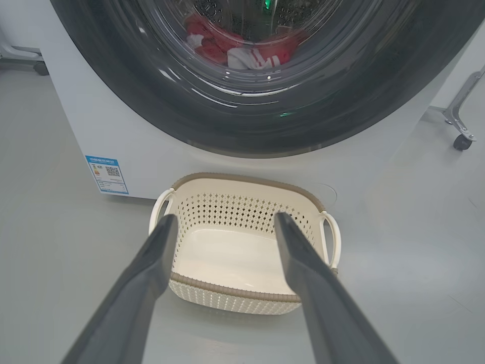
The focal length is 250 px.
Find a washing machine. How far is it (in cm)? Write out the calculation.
Position in the image: (276, 90)
Opposite edges: (63, 106), (427, 106)
Size in the image = 427 - 63 = 364 px
Real size ~ 57.3 cm
Depth = focal length * real size / size in the image = 250 * 57.3 / 364 = 39.4 cm
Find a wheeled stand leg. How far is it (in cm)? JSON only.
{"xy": [463, 142], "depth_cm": 86.3}
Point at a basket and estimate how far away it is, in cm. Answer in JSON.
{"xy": [227, 277], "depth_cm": 47.7}
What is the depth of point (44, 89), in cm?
88.8
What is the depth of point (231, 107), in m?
0.361
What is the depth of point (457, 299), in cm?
49.0
